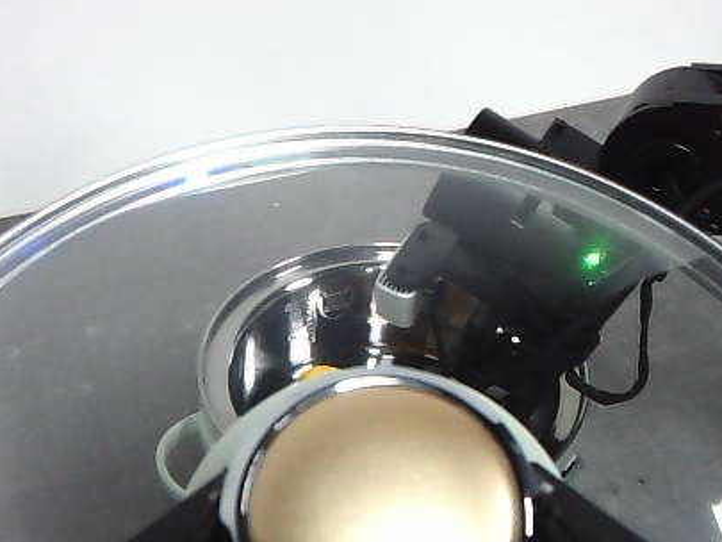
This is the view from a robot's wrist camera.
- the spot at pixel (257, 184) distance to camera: 0.227m
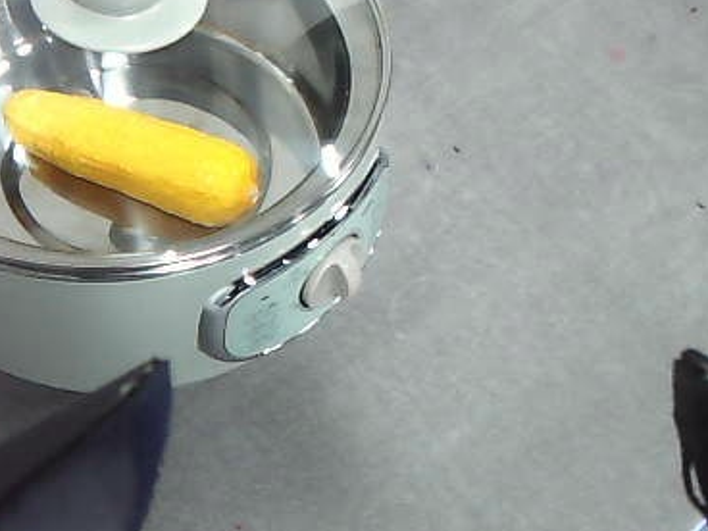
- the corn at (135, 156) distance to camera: 0.425m
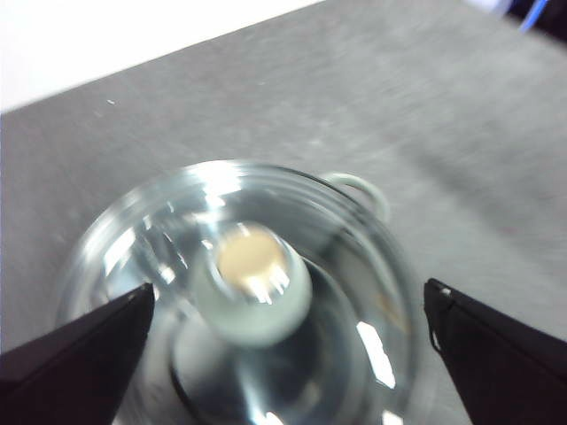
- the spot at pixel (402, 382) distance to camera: 0.258m
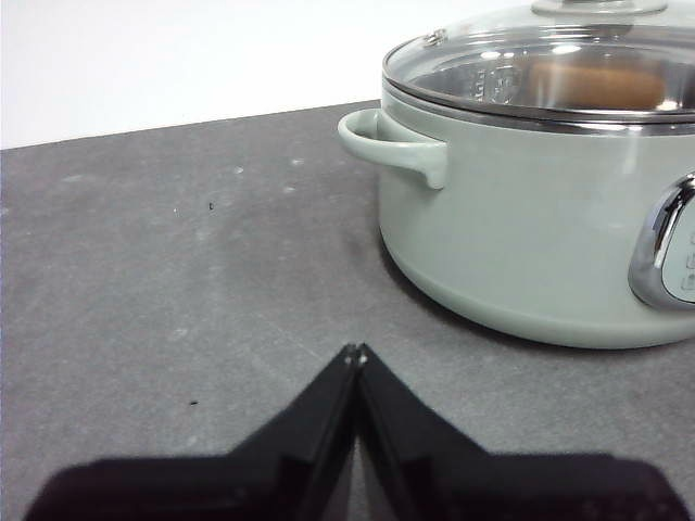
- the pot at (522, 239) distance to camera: 0.239m
